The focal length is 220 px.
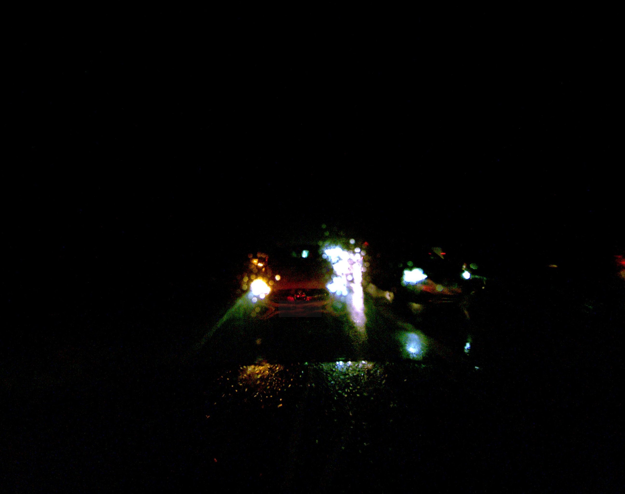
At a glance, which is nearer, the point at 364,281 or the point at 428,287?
the point at 428,287

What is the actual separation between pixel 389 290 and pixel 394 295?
30 centimetres

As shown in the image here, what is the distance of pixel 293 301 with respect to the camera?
3726 mm

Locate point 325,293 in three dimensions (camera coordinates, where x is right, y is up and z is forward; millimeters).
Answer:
(211, -787, 3909)

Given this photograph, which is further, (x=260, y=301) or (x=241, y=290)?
(x=241, y=290)

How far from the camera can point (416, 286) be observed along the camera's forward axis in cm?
495

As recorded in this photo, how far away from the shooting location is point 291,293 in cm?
374

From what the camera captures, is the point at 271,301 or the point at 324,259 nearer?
the point at 271,301

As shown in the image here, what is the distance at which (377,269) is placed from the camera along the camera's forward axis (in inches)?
258

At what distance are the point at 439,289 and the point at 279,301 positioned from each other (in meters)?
3.45

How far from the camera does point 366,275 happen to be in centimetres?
751

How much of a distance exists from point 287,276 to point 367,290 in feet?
12.6

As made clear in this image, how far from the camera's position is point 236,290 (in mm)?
7530

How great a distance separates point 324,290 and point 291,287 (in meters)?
0.60

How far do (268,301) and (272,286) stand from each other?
39 cm

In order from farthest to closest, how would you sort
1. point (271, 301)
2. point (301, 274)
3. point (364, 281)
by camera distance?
point (364, 281) > point (301, 274) > point (271, 301)

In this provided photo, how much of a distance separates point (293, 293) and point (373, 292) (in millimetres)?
4343

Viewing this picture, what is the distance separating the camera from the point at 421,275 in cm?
497

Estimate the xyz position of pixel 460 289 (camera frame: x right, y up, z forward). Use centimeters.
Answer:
(322, -88, 481)

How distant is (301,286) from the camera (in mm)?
3985

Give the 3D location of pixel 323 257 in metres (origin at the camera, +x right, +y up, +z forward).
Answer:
(0.26, -0.19, 5.53)

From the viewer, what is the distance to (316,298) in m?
3.78

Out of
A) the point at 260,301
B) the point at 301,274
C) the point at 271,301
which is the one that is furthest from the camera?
the point at 301,274
